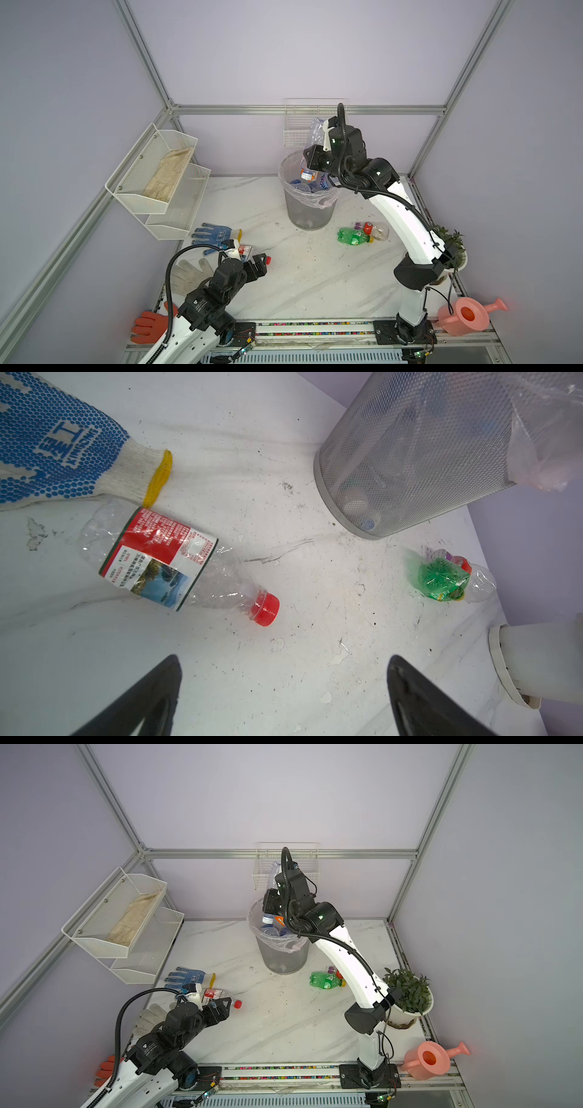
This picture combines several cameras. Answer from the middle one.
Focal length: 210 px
gripper move toward the blue-dotted glove seen at (57, 444): Left 21.9 cm, up 8.5 cm and forward 16.1 cm
tool tip to the red-capped bottle seen at (164, 557) along axis: 8.9 cm
the red-capped bottle seen at (164, 557) left or right of hand: Left
the red-capped bottle seen at (164, 557) height off gripper centerline, wrist view: Up 0.6 cm
